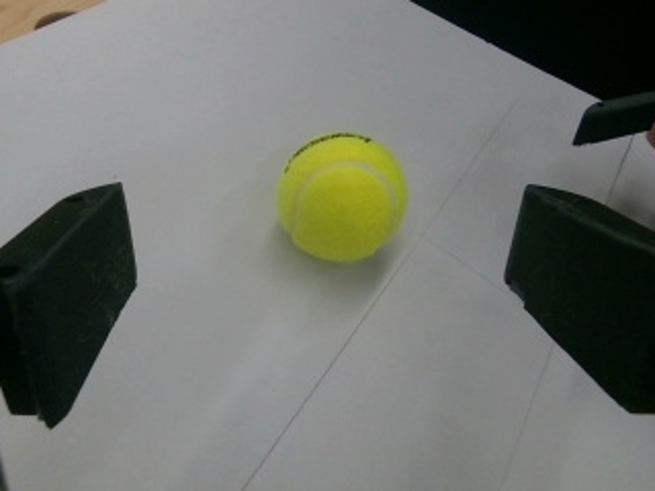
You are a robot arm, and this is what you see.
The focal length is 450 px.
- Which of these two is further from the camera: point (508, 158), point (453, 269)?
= point (508, 158)
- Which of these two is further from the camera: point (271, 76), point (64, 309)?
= point (271, 76)
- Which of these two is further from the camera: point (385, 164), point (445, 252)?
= point (445, 252)
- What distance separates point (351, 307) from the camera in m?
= 0.238
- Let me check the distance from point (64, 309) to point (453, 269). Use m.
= 0.231
